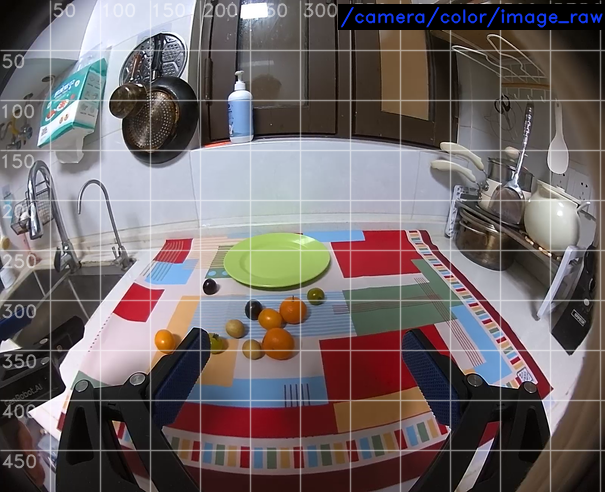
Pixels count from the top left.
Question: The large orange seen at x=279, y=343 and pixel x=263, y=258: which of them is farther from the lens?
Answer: pixel x=263, y=258

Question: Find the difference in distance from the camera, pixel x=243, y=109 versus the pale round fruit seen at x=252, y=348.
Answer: 6.6 in

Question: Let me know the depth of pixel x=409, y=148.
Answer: 20.1 in

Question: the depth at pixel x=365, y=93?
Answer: 19.0 in

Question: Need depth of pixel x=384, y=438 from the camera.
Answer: 7.1 in

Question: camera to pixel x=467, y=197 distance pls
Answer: 21.0 in

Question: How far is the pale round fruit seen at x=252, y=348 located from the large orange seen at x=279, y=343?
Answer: 1.4 in

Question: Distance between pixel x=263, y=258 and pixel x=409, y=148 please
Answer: 18.1 in

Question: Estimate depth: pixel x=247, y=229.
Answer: 22.4 in

